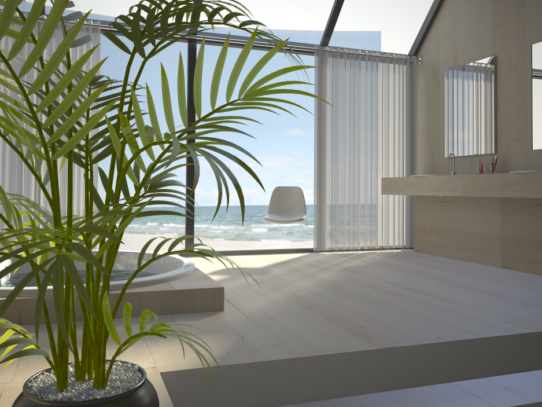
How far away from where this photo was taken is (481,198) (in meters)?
4.55

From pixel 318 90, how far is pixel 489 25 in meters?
1.66

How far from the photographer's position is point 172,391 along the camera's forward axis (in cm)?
182

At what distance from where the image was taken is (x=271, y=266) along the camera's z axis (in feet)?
14.1

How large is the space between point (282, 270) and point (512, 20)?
289 centimetres

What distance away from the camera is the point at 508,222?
427 centimetres

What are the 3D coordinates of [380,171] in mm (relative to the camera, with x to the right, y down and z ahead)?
(1152, -343, 5411)

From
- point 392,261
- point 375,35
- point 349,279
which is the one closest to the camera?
point 349,279

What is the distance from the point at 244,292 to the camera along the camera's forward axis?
320cm

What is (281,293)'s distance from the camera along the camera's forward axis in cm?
320

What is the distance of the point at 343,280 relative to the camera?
3675mm

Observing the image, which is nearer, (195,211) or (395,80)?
(395,80)

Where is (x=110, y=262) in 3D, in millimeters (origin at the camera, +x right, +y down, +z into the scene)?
(-316, 116, 1009)

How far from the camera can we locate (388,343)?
2189 mm

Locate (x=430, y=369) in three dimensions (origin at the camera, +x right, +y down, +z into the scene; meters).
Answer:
(0.66, 0.69, 2.19)

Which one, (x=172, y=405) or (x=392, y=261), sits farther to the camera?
(x=392, y=261)

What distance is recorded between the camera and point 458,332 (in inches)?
93.1

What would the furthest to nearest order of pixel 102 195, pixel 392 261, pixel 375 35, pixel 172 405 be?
pixel 375 35 > pixel 102 195 > pixel 392 261 > pixel 172 405

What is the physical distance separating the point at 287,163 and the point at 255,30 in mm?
14607

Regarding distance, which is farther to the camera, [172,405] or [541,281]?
[541,281]

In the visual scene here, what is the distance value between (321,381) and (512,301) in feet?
5.23

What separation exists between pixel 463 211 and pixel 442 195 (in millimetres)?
233

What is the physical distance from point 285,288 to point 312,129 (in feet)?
41.1
